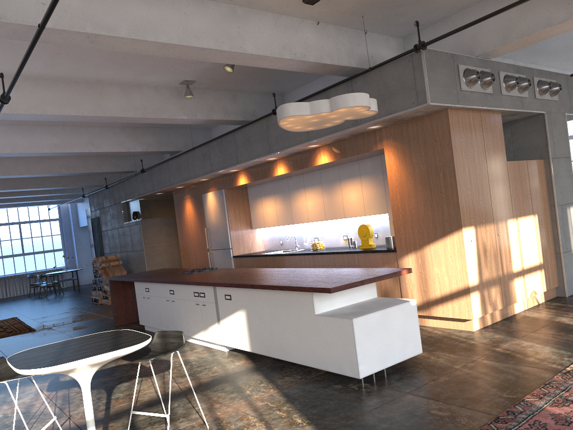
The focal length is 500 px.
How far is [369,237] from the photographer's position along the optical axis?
7614 millimetres

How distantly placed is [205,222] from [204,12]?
650 centimetres

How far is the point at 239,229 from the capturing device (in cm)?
1040

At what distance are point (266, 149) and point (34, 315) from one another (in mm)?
8882

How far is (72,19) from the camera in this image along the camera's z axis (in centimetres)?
426

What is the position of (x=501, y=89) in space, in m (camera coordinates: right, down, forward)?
(2.54, -1.78, 6.48)

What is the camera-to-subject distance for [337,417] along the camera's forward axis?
156 inches

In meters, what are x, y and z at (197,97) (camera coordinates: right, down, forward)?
(-1.81, -2.11, 8.18)

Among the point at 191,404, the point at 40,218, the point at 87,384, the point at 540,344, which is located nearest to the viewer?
the point at 87,384

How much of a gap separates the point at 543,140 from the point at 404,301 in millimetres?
3930

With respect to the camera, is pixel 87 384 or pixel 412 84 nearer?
pixel 87 384

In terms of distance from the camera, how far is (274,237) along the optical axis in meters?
10.4

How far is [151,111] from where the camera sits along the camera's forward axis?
25.2 ft

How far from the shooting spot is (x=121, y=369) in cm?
632

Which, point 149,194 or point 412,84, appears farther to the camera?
point 149,194

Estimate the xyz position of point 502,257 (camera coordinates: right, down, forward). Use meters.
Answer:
(2.52, 0.41, 6.42)

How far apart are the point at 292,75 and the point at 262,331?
4406 millimetres

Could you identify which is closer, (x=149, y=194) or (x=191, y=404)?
(x=191, y=404)

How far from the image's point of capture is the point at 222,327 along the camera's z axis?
6.45 metres

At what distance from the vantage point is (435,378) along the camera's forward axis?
4.58 metres

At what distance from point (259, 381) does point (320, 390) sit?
81cm

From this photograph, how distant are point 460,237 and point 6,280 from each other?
19.8 m

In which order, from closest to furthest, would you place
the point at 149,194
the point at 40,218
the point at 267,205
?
1. the point at 267,205
2. the point at 149,194
3. the point at 40,218
